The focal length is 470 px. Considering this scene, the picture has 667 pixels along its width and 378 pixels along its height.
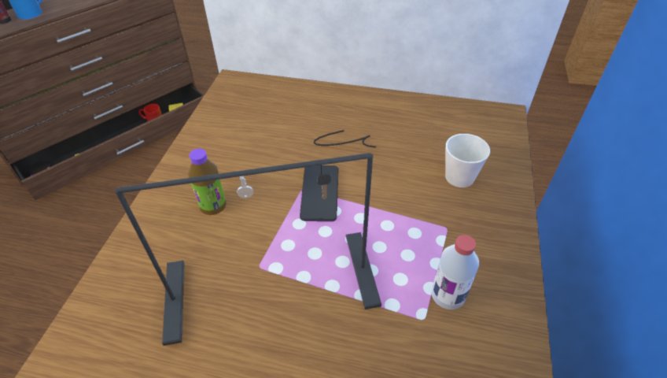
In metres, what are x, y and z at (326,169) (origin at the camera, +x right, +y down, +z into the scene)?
(-0.017, -0.043, 1.035)

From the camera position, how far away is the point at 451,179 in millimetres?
1001

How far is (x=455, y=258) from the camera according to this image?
2.395 ft

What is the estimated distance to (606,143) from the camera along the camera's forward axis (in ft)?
3.392

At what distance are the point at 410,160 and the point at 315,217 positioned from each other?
0.900 feet

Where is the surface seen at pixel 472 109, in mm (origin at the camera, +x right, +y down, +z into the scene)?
(354, -201, 1191)

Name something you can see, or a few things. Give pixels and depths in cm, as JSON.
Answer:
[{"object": "phone", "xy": [314, 194], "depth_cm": 98.4}, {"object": "bottle", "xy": [206, 190], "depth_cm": 90.7}]

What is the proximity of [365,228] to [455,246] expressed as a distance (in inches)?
5.70

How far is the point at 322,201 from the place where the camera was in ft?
3.185

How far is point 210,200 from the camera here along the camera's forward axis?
3.049 feet

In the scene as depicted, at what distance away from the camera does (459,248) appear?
0.713 meters

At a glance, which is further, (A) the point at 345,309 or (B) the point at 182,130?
(B) the point at 182,130

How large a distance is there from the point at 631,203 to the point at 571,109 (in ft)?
5.261

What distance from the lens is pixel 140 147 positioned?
2116 mm

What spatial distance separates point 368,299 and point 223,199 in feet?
1.196

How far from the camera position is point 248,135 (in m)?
1.129

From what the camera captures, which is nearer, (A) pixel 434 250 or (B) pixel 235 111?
(A) pixel 434 250

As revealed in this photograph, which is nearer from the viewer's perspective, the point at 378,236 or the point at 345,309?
the point at 345,309
